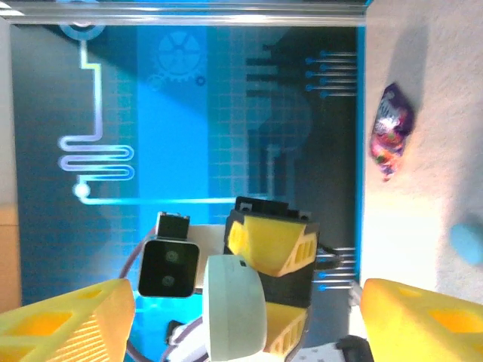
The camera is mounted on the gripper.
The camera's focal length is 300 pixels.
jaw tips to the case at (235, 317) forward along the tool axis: 0.016 m.
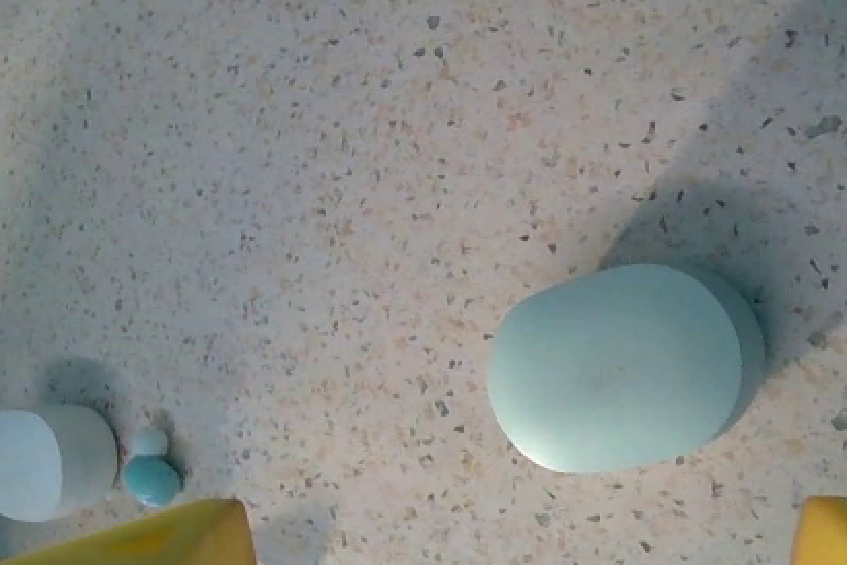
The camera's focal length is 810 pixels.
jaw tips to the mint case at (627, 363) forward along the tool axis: 0.067 m.
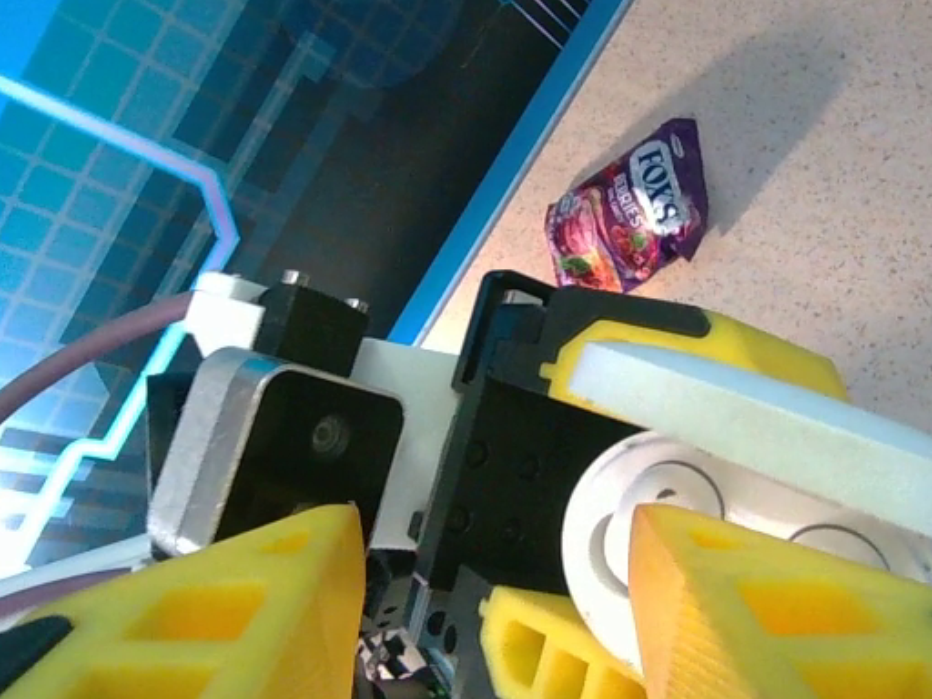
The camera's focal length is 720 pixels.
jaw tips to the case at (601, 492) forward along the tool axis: 0.026 m.
